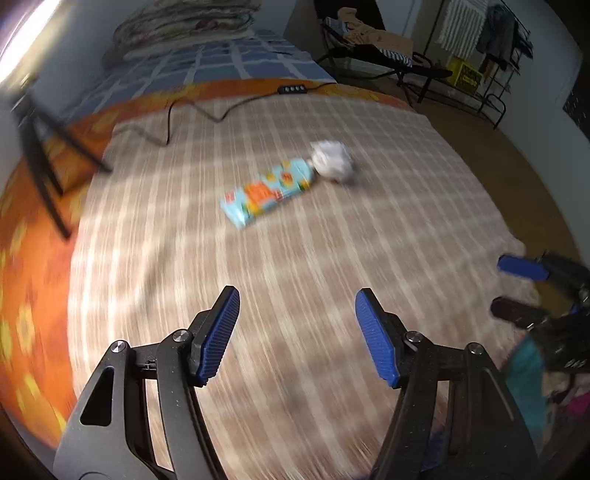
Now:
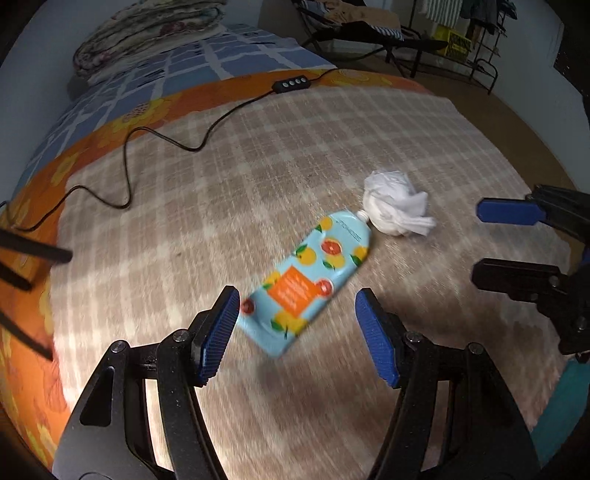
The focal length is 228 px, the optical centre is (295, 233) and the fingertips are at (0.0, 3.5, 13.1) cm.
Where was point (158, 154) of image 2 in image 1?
[190, 118]
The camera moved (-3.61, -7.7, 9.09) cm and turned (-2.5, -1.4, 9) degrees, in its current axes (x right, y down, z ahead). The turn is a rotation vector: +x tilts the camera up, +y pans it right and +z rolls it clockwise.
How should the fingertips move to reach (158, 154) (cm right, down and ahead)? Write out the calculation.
Same point in image 1: (190, 118)
Lens distortion: too large to triangulate
Depth ≈ 19.3 cm
Right of the camera ≈ -14.2 cm
Down from the camera ≈ -8.2 cm
Offset = (right, down, depth) − fingertips = (-14.2, -8.2, 19.3) − (0.0, 3.5, 13.1) = (-14.2, -11.7, 6.2) cm
Between the fingers? no
